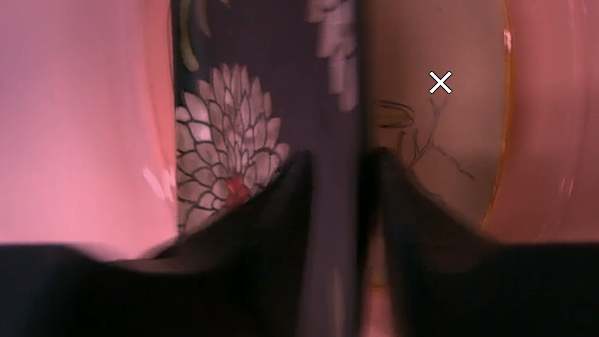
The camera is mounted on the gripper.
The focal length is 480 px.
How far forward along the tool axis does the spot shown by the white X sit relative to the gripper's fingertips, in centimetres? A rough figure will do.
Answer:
7cm
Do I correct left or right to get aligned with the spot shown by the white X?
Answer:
right
